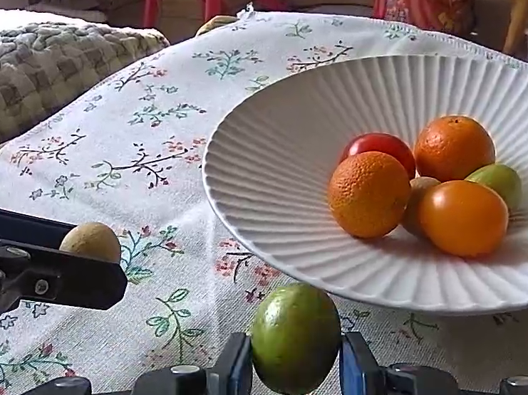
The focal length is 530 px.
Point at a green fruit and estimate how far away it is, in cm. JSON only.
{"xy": [296, 329], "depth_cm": 12.9}
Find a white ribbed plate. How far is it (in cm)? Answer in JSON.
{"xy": [272, 152], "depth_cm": 26.5}
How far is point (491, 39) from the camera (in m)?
1.22
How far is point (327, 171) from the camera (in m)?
0.27
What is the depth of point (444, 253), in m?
0.22
